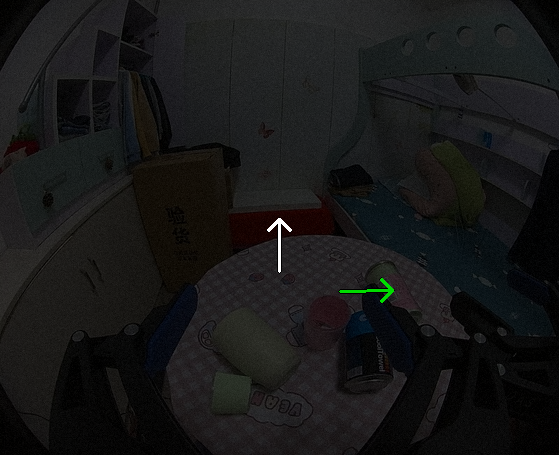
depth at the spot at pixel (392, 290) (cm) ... 30.6
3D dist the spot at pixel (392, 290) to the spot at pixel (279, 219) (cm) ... 118.1
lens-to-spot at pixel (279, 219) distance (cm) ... 146.3
